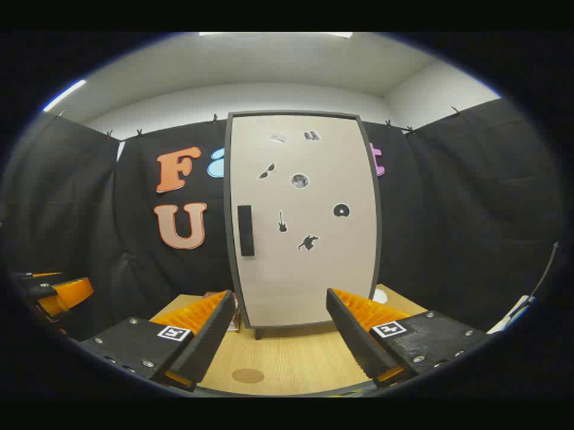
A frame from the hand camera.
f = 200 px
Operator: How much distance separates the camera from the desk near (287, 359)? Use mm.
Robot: It's roughly 479 mm from the lens.
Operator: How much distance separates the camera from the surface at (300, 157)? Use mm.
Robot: It's roughly 539 mm from the lens.
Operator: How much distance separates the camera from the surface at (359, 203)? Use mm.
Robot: It's roughly 549 mm from the lens.
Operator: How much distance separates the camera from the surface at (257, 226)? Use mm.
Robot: It's roughly 525 mm from the lens.
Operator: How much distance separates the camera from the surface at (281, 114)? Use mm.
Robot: It's roughly 545 mm from the lens.
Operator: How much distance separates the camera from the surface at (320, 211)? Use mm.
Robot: It's roughly 540 mm from the lens.
